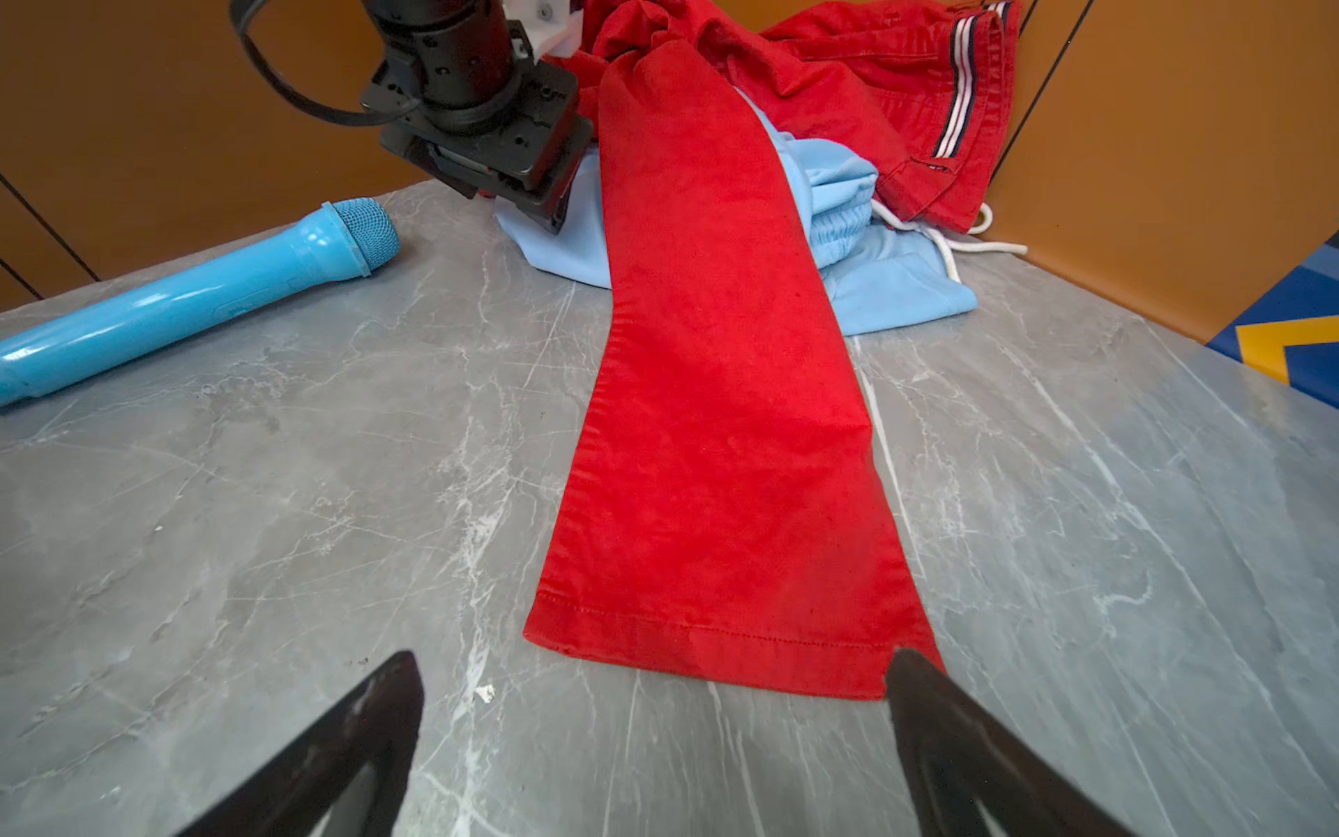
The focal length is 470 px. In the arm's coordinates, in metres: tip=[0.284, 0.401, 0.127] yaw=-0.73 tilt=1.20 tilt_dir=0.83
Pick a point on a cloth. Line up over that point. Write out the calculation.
Cloth: at (727, 565)
Spot straight below the gripper: (640, 759)
Error right in the image ~ 0.041 m
Error up in the image ~ 0.071 m
Image right, in the arm's axes = (cos(yaw), sin(yaw)) = (cos(-0.73), sin(-0.73)) = (0.745, -0.667)
Image up, in the arm's axes = (-sin(yaw), cos(yaw)) = (0.667, 0.745)
Move = error right * image right + error up * image up = 0.041 * (0.745, -0.667) + 0.071 * (0.667, 0.745) = (0.078, 0.026) m
Target = tip + move = (0.284, 0.401) + (0.078, 0.026) = (0.362, 0.427) m
Distance to move = sqrt(0.078**2 + 0.026**2) = 0.082 m
Already lined up (within 0.02 m)? 0.082 >= 0.02, so no
